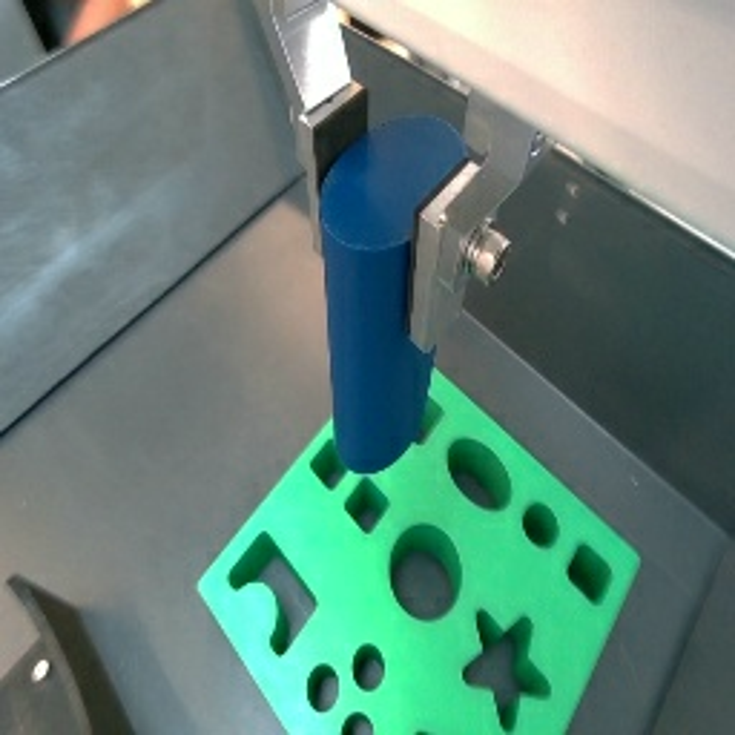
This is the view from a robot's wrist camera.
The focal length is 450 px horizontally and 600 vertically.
Which of the two, the point at (274, 320) or the point at (578, 357), is further from the camera? -> the point at (274, 320)
How far off is the point at (472, 248) from whoever took this picture in m? Round it. -> 0.11 m
Camera distance of the point at (412, 627) in m? Round it. -> 0.31 m
Given the point at (188, 412) and the point at (478, 136), return the one closer to the camera. -> the point at (478, 136)
What distance is the point at (590, 366) from the camera at in m? Round it. -> 0.40 m
Measure the straight-line distance from the point at (478, 136) to the point at (472, 248). In m, please. Round it. -> 0.02 m
